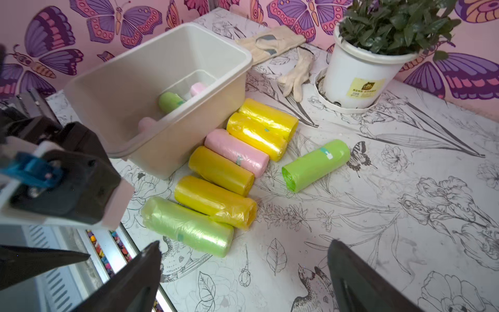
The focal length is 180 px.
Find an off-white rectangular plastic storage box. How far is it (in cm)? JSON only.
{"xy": [167, 145], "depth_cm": 29.5}
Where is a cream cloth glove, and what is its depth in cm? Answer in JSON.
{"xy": [270, 42], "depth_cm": 58.0}
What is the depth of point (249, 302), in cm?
26.4
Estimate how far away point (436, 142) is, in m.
0.387
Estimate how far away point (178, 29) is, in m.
0.390
